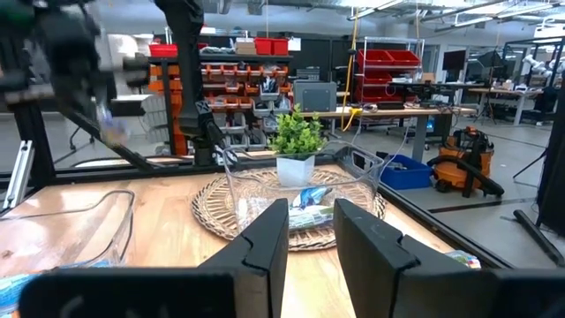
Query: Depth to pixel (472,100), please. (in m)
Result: 5.28 metres
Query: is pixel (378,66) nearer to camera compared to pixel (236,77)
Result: nope
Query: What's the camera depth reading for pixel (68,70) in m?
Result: 0.37 metres
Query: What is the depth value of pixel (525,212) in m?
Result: 2.49 metres
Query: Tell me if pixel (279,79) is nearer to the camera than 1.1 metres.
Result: nope
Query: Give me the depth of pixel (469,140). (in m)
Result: 2.74 metres
